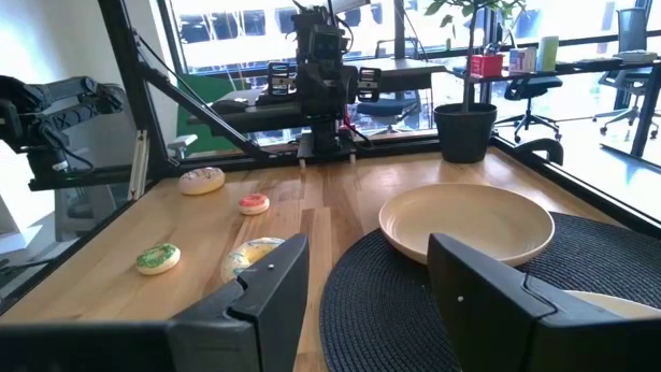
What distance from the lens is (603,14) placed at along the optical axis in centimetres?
308.0

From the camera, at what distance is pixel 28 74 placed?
7.160 feet

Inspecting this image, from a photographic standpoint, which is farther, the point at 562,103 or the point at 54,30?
the point at 562,103

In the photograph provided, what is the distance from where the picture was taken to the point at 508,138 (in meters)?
0.73

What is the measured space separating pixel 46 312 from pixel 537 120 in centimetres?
375.2

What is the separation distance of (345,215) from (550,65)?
2388 millimetres

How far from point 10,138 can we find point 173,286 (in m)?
0.56

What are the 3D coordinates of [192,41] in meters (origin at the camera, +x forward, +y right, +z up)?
(3.248, -1.270, 1.337)

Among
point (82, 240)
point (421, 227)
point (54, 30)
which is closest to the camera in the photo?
point (421, 227)

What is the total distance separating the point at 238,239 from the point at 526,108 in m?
3.54

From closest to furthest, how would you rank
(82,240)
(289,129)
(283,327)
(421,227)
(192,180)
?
(283,327)
(421,227)
(82,240)
(192,180)
(289,129)

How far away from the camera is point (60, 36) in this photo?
2.41 m

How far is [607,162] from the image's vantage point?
8.802 feet

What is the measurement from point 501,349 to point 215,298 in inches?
2.21

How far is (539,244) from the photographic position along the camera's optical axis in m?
0.35

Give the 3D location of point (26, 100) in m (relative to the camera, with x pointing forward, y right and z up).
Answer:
(0.690, -0.589, 0.166)

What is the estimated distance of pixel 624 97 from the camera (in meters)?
3.28

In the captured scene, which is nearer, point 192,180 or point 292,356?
point 292,356

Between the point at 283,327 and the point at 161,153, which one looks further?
the point at 161,153

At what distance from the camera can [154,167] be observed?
0.75 metres

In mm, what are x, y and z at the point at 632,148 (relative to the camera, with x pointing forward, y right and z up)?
(2738, 2470, 303)

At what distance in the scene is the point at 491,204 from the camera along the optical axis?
45.4cm

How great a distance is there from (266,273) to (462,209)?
436mm
